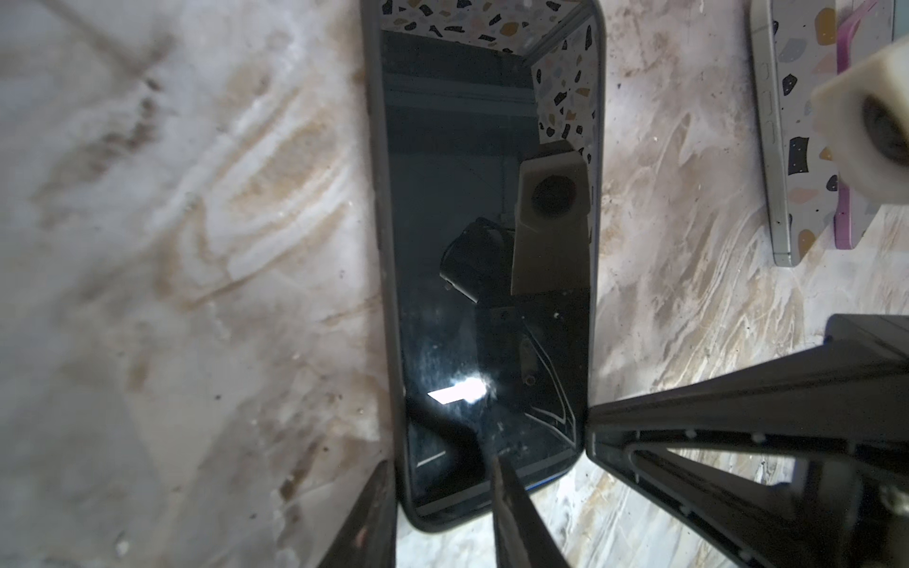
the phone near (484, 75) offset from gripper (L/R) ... Right 1.2 cm.
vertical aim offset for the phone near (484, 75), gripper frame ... Up 10.0 cm.
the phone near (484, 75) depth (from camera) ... 9.4 cm.
